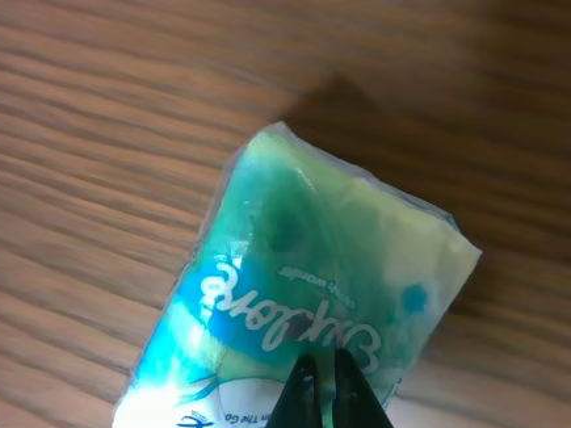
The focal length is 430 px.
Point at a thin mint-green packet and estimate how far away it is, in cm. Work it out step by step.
Pixel: (328, 267)
Edges: (183, 268), (397, 385)
Size in the image = √((397 − 183)² + (385 − 268)²) = 244 px
Actual size ≈ 5.2 cm
Distance = focal length × actual size / size in the image = 430 × 5.2 / 244 = 9.2 cm
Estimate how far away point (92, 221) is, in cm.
12.0
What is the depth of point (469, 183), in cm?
10.5
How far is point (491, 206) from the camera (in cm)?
10.5
